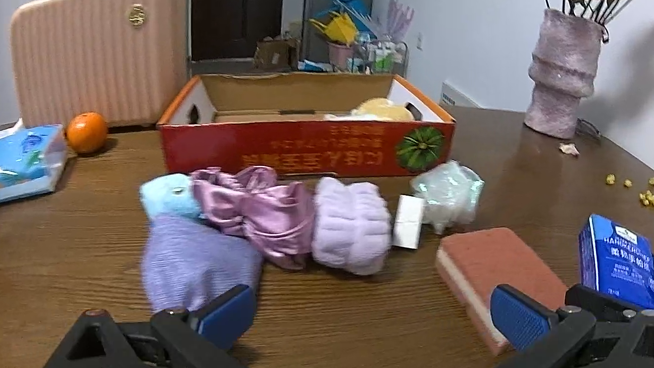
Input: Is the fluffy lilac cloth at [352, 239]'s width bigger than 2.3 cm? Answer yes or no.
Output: yes
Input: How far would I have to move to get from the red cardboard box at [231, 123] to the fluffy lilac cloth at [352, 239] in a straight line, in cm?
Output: 18.3
